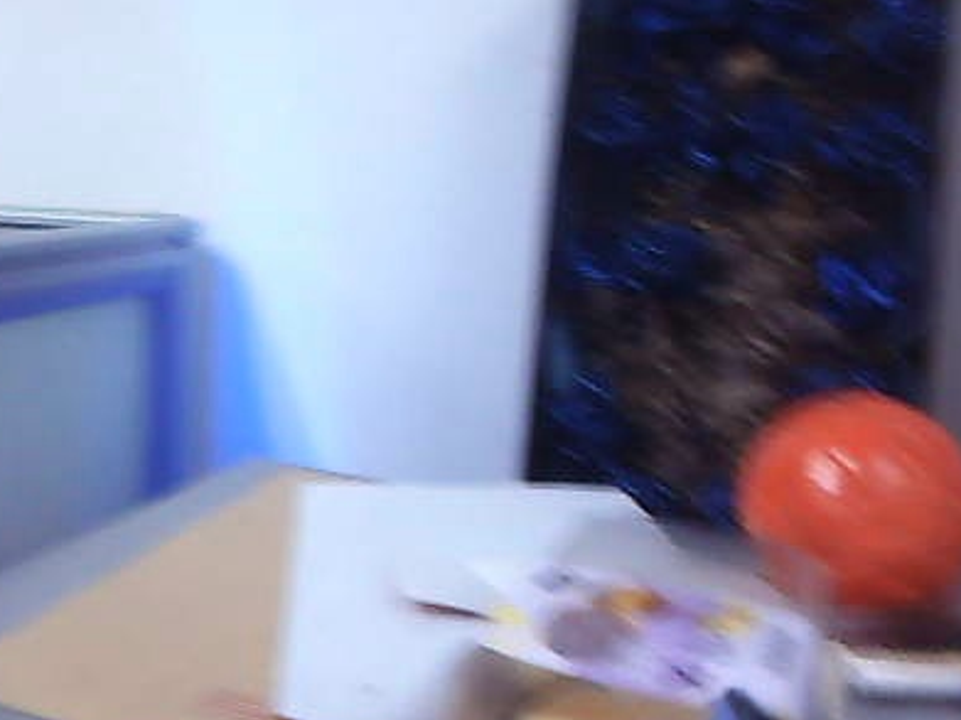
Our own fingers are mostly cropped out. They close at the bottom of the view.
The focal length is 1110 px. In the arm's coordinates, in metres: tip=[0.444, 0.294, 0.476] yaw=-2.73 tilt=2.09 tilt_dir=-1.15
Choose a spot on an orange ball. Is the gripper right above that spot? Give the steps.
Orange ball: at (861, 495)
Going straight down, the gripper lands: below the picture
Gap right in the picture ≈ 0.166 m
Gap up in the picture ≈ 0.271 m
Picture right, in the arm's axes = (cos(yaw), sin(yaw)) = (cos(-2.73), sin(-2.73)) = (-0.916, -0.400)
Picture up, in the arm's axes = (-sin(yaw), cos(yaw)) = (0.400, -0.916)
Move = gap right × picture right + gap up × picture up = 0.166 × (-0.916, -0.400) + 0.271 × (0.400, -0.916) = (-0.044, -0.315) m
Goal = tip + move = (0.444, 0.294) + (-0.044, -0.315) = (0.400, -0.021) m
Length of the move = √((-0.044)² + (-0.315)²) = 0.318 m
Lined up (within 0.02 m)? 0.318 ≥ 0.02, so no
